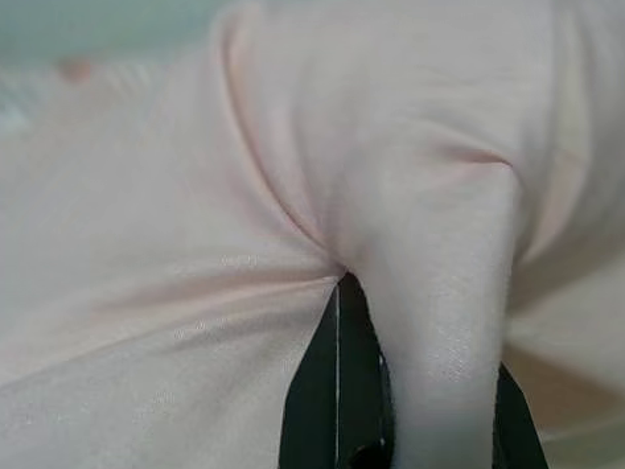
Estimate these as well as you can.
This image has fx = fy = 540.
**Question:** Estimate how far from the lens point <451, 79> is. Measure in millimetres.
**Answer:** 102

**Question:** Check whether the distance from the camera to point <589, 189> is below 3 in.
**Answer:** nope

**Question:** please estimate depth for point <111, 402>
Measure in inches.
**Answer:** 4.1

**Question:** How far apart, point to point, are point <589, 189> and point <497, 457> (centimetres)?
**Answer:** 6.7

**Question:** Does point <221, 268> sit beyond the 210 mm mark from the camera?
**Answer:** nope

